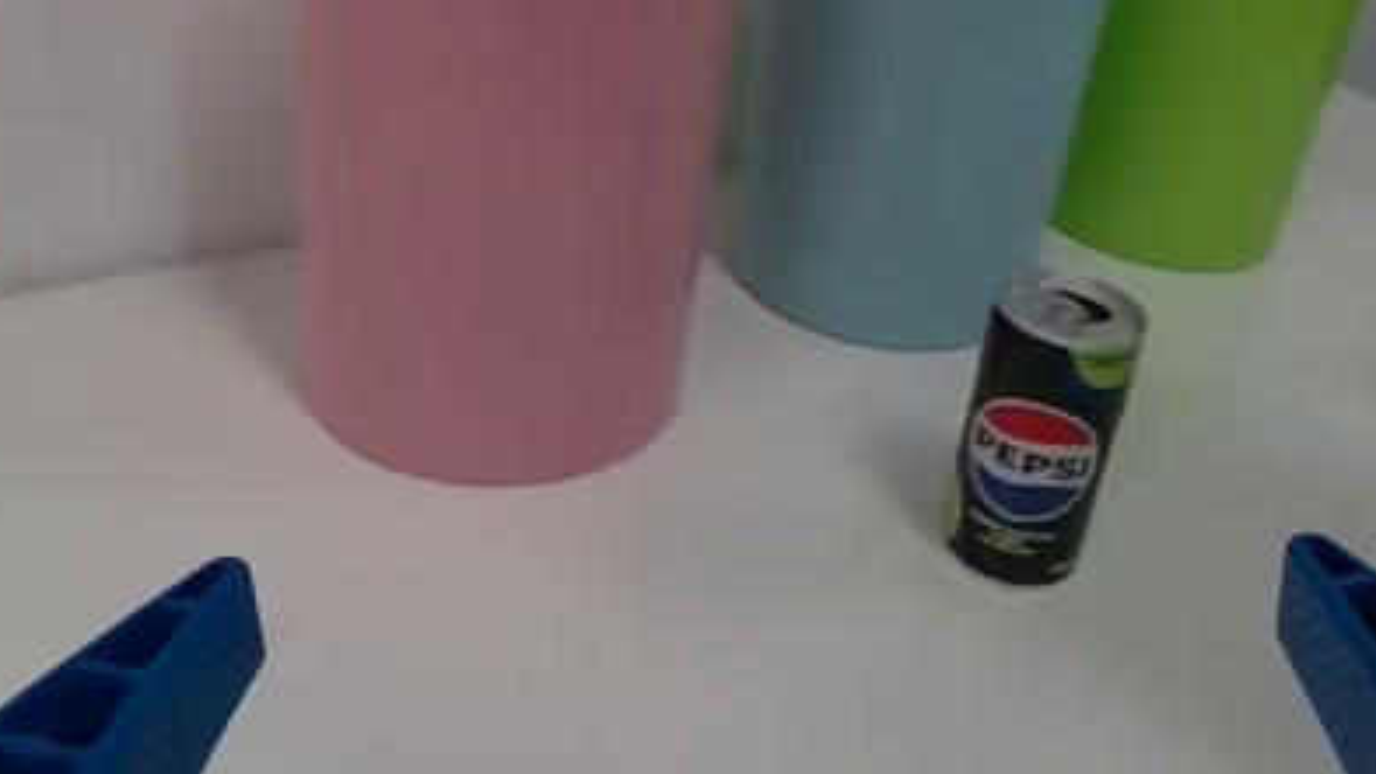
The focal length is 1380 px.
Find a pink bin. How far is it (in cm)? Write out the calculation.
Position in the image: (509, 124)
Edge pixels: (299, 134), (716, 134)
Span in the image = 716 − 299 = 417 px
Actual span ≈ 13.5 cm
Distance from the camera = focal length × actual span ÷ span in the image = 1380 × 13.5 ÷ 417 = 44.7 cm
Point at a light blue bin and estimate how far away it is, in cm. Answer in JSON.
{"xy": [919, 61], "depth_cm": 53.9}
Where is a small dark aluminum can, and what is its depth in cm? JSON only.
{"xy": [1045, 429], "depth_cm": 44.7}
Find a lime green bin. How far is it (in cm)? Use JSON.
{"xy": [1213, 26], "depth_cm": 66.0}
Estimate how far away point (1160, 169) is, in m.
0.690
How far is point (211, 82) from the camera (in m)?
0.556
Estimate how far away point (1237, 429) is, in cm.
58.3
